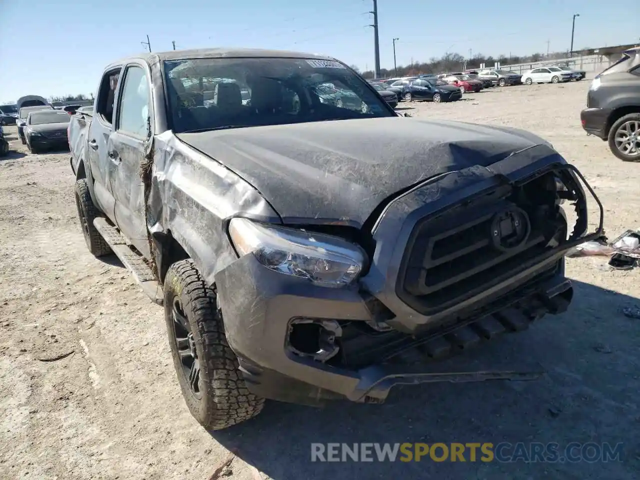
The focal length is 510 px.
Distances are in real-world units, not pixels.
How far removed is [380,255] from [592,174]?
6.67m

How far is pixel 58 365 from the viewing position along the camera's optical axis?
3.43 meters

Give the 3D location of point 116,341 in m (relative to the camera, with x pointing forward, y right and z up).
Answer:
(3.68, -1.47, -0.73)

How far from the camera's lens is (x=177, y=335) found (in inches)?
110

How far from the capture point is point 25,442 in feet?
8.80

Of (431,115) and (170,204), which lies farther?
(431,115)

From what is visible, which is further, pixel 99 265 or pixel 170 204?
pixel 99 265

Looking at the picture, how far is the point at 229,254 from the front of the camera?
2086 mm

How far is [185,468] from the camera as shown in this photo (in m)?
2.44

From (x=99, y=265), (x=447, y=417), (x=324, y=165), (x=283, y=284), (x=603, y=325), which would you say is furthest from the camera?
(x=99, y=265)

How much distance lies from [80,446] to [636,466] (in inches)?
105

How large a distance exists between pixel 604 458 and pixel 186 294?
2050 mm

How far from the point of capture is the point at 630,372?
9.46 ft

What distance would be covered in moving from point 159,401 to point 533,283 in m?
2.17

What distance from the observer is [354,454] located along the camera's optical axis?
2.46 m

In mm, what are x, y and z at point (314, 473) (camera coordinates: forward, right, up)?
(2359, -27, -1086)

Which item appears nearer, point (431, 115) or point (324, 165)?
point (324, 165)

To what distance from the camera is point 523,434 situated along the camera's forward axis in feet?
8.19

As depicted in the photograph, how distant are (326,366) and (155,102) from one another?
2.06 meters

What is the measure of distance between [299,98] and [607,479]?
281cm

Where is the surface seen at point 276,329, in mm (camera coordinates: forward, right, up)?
(1924, -164, -340)

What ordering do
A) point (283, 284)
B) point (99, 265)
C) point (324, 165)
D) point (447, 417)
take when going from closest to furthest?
1. point (283, 284)
2. point (324, 165)
3. point (447, 417)
4. point (99, 265)

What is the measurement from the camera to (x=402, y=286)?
6.23ft
